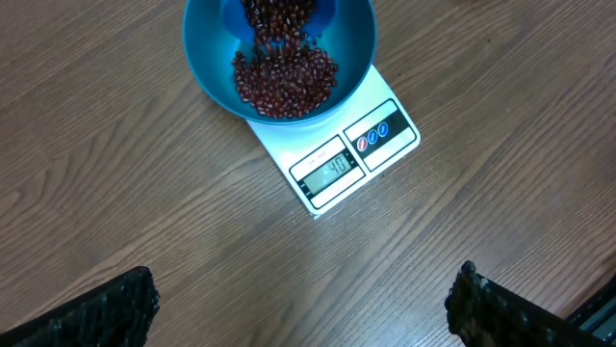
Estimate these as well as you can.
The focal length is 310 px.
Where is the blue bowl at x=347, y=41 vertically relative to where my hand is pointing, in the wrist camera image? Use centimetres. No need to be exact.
5 up
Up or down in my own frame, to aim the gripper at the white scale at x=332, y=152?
down
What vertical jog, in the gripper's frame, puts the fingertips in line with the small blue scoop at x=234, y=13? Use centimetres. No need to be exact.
8 up
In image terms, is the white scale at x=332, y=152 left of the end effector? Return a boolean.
false
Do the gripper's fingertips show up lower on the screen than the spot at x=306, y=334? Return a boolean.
false
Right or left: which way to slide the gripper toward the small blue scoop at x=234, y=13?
left
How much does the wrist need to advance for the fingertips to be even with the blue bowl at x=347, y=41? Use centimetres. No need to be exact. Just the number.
28
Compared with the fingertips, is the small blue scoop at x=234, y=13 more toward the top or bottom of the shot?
top
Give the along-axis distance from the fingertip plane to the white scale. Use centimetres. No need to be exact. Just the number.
25
